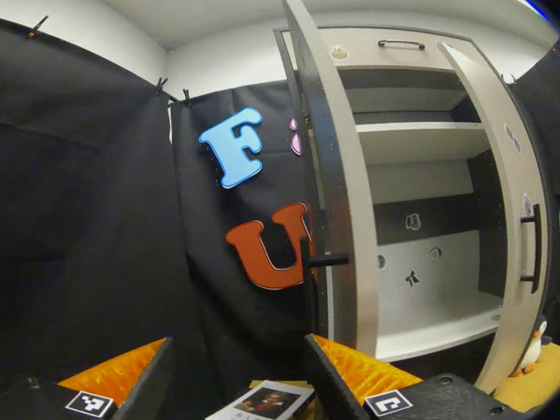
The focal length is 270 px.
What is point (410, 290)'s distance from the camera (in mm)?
606

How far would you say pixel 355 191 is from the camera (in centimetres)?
17.5

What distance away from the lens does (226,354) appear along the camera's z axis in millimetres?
1004

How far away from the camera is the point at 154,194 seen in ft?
2.877

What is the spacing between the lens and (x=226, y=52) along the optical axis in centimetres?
144.0

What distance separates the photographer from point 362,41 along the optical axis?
0.424 m

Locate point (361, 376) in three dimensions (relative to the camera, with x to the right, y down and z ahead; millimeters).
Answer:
(39, 81, 92)

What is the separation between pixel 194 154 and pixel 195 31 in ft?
4.151

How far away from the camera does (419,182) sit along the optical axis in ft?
2.071

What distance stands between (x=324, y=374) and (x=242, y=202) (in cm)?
95.0

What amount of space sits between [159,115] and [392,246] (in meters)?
0.981

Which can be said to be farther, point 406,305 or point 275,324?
point 275,324

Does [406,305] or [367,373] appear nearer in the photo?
[367,373]

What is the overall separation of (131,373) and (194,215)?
974mm

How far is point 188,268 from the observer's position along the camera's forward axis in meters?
1.010

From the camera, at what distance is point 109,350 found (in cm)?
54.9

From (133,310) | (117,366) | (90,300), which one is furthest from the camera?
(133,310)

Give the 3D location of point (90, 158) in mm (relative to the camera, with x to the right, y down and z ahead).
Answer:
(-533, -177, 618)

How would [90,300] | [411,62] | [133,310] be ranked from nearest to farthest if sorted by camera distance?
[411,62]
[90,300]
[133,310]

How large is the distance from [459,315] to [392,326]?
7.06 inches

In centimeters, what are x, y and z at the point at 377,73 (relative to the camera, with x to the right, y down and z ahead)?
(20.0, -30.5, 44.0)

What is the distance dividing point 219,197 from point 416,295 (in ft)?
2.652
